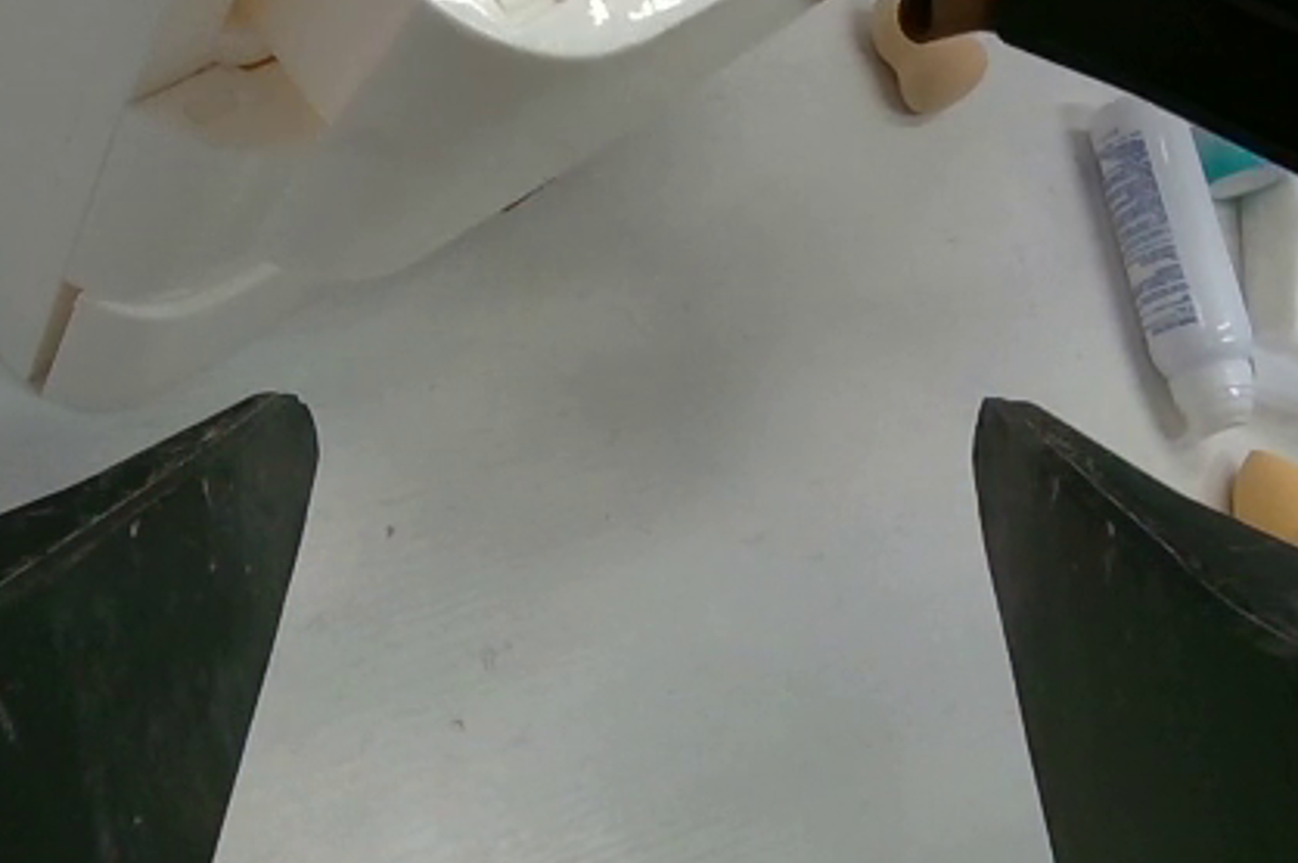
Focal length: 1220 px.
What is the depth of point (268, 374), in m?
0.338
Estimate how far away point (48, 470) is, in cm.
30.0
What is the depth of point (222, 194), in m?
0.212
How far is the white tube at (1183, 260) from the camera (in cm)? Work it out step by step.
Real size ≈ 4.2 cm
Endpoints: (1129, 277), (1224, 248)
Size in pixels = √((1224 − 1129)² + (277 − 248)²) = 99 px
Depth = focal length × real size ÷ size in pixels = 1220 × 4.2 ÷ 99 = 51.8 cm
